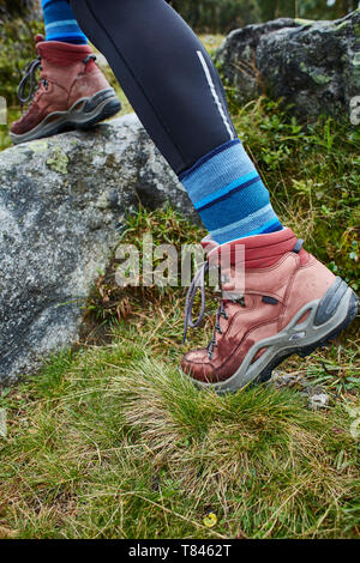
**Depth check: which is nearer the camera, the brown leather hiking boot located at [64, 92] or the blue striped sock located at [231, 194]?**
blue striped sock

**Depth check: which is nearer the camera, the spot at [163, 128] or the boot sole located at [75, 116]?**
spot at [163, 128]

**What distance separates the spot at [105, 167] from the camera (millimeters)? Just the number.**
1401

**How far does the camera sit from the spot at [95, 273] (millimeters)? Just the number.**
1305

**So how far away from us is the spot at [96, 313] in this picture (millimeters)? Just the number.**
1271

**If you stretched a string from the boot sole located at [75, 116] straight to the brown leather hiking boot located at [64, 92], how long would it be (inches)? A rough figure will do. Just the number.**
3

